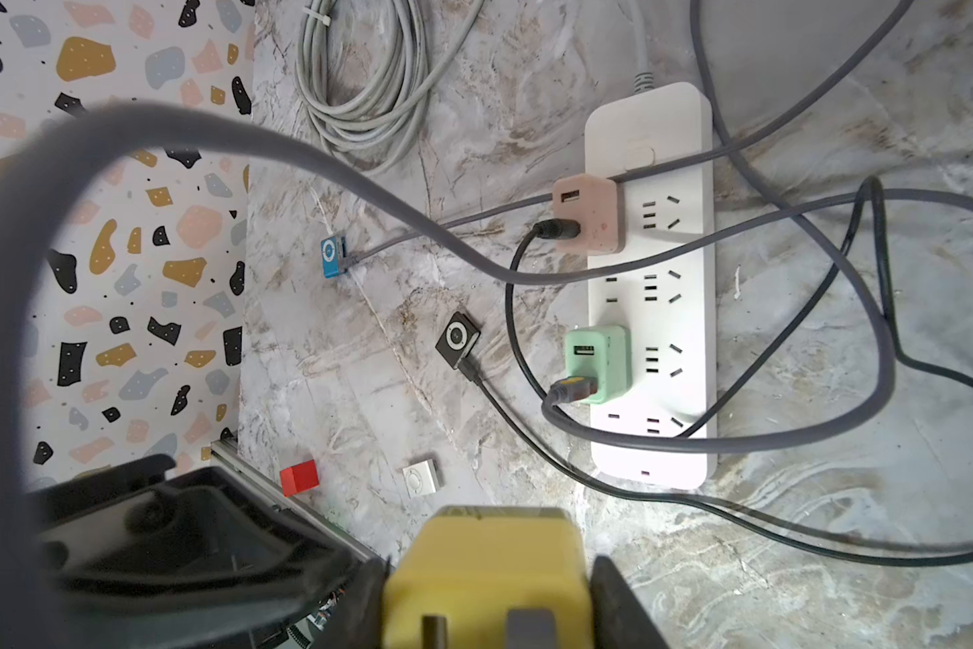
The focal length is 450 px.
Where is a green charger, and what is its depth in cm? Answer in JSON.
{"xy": [598, 357], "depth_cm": 25.6}
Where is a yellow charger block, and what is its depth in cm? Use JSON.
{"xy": [491, 560], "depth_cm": 8.4}
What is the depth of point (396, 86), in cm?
42.7
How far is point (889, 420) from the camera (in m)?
0.24
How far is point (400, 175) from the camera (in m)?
0.45
